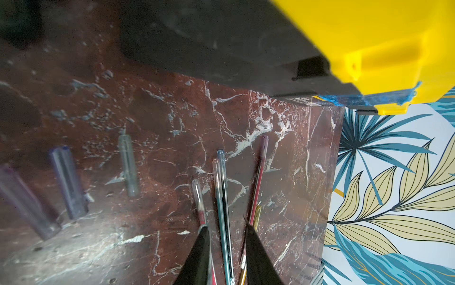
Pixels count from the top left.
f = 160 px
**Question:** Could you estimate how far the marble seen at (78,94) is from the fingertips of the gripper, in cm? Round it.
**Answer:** about 13 cm

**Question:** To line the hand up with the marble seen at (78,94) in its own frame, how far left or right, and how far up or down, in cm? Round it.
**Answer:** 10 cm to the left and 7 cm up

